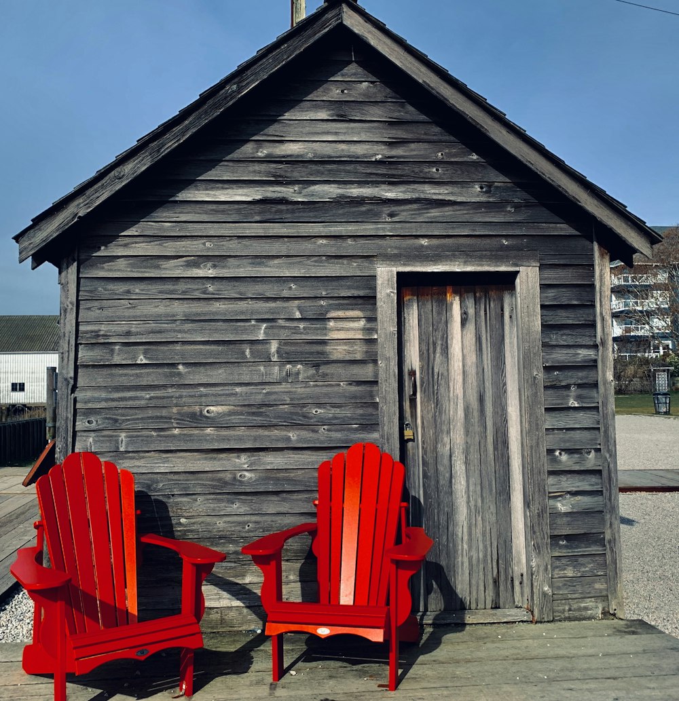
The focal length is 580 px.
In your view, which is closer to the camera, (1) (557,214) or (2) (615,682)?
(2) (615,682)

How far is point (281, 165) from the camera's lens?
3.54 meters

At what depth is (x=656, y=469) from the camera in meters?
9.67

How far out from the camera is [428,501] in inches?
139

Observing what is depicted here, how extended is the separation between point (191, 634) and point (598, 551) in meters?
2.39

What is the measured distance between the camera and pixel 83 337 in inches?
133

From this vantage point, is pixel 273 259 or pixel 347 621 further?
pixel 273 259

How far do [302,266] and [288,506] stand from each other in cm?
143

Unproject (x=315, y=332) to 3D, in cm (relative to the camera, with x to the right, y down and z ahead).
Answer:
(-14, -11, 346)

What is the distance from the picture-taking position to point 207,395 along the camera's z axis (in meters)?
3.41

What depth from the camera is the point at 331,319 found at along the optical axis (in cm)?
348

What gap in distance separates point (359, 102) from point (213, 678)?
329cm

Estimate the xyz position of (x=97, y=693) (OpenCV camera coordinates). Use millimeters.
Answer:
(-1084, 1538, 2582)

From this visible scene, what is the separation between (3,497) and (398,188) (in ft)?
23.4

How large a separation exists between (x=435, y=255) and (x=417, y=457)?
1.24 metres

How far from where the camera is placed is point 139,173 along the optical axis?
3.28 metres

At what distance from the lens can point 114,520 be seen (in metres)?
2.96

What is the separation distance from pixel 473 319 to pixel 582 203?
0.92 metres

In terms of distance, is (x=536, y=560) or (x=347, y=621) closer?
(x=347, y=621)

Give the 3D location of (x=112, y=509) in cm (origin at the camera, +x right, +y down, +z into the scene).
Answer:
(-117, 82, 296)

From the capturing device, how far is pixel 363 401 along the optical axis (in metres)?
3.45
